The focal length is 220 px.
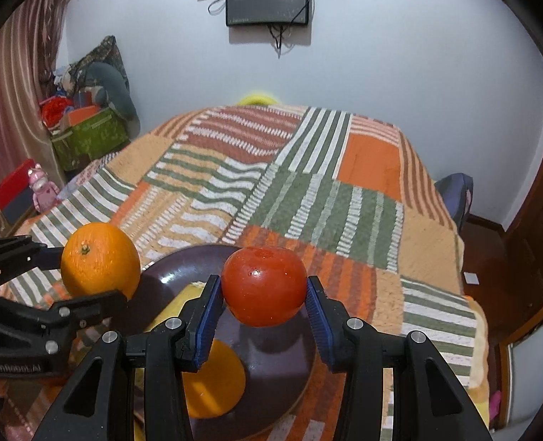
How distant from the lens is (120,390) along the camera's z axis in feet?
0.133

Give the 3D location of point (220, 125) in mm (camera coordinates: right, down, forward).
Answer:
(-96, -186, 391)

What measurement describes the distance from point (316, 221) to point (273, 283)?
18.8 centimetres

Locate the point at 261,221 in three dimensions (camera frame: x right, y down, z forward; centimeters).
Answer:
(-1.2, 0.1, 27.1)

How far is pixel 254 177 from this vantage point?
31.7 centimetres

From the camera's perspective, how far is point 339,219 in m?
0.273

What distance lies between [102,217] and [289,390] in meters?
0.340

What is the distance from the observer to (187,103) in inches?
43.79

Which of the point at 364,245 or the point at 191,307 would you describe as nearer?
the point at 191,307

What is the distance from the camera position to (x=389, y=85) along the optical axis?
83.8 centimetres

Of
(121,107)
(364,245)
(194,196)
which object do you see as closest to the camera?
(364,245)

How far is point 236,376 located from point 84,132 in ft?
4.828

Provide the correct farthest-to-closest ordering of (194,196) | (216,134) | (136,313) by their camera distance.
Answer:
1. (216,134)
2. (194,196)
3. (136,313)

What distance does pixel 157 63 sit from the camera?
0.933 meters

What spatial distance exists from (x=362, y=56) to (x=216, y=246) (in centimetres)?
111.4

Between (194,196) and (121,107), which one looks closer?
(194,196)

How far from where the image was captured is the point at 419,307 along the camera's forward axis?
0.185 metres

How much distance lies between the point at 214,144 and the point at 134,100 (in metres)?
1.309

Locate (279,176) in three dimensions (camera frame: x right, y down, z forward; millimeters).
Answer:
(12, -65, 327)

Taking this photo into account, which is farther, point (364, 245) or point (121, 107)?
point (121, 107)

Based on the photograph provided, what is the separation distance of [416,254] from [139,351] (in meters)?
0.314

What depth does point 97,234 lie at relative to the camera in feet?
0.379

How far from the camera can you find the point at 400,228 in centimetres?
27.0
